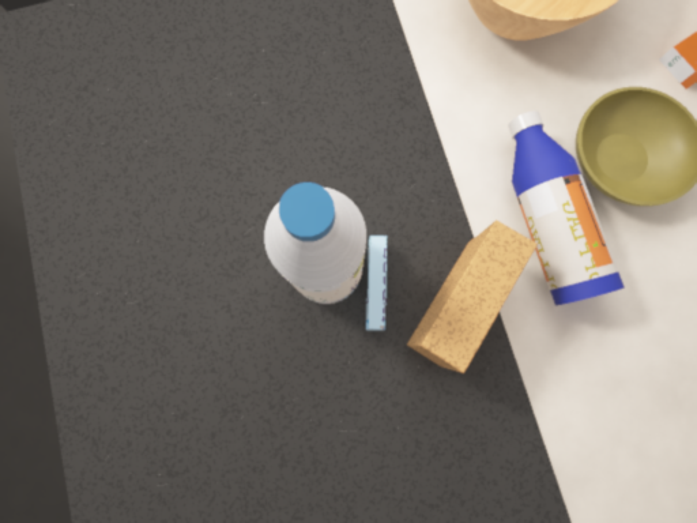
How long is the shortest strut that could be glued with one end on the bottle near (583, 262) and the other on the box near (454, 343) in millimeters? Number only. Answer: 26
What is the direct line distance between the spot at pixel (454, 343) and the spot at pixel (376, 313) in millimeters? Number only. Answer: 81
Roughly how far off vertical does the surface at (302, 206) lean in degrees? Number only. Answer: 90
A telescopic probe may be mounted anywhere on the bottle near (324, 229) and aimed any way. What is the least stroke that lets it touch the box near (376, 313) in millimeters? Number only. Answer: 6
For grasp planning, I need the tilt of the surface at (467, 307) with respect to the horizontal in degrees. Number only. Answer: 0
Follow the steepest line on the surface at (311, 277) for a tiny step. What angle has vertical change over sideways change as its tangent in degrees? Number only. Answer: 62
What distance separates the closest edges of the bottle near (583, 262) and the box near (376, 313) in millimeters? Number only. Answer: 130
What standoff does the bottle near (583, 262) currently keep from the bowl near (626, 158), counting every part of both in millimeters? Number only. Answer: 9
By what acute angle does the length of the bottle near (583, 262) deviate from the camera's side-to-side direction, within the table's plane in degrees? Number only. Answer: 75
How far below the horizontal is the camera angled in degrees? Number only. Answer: 80
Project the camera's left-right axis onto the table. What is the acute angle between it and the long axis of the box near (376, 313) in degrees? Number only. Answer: 88
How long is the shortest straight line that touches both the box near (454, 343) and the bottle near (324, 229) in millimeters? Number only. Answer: 69
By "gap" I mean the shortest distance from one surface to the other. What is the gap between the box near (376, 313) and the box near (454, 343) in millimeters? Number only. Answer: 26
